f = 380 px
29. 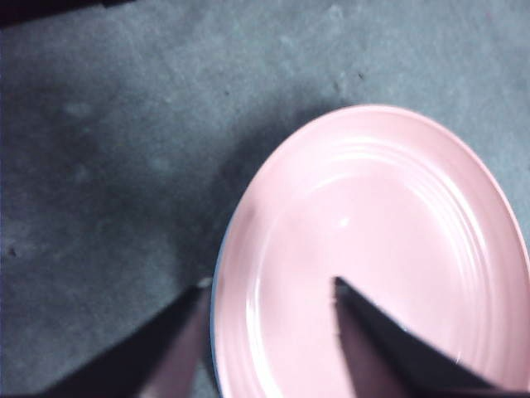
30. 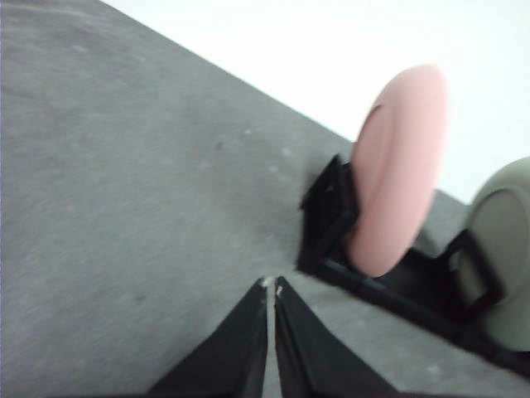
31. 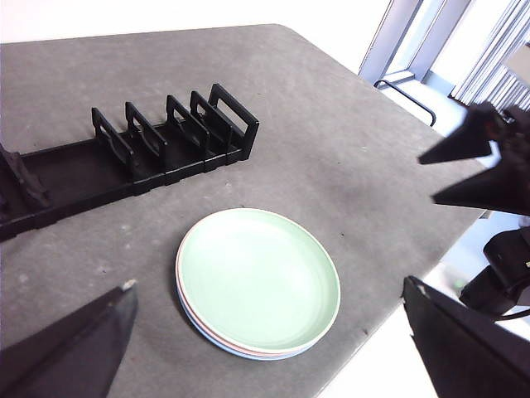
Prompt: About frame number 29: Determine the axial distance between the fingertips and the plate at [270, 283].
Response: Estimated 5.5 centimetres.

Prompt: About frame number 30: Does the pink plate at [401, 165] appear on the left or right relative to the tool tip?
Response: The answer is right.

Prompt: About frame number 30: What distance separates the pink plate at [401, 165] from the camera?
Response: Looks like 28.2 centimetres.

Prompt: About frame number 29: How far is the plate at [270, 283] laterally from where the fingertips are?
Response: It comes to 0.1 centimetres left.

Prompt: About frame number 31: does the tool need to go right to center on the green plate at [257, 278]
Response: no

